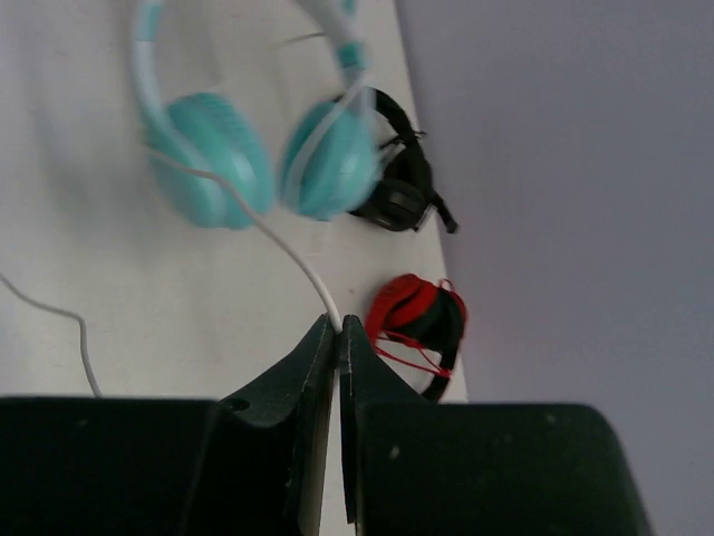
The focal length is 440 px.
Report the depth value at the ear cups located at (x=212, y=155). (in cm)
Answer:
26.2 cm
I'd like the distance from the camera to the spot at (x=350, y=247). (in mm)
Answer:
574 mm
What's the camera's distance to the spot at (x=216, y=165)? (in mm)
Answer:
264 mm
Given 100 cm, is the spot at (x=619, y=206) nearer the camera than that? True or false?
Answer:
true
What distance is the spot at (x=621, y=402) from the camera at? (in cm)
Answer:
57.1 cm
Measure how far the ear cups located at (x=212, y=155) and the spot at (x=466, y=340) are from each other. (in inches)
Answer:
22.2 in
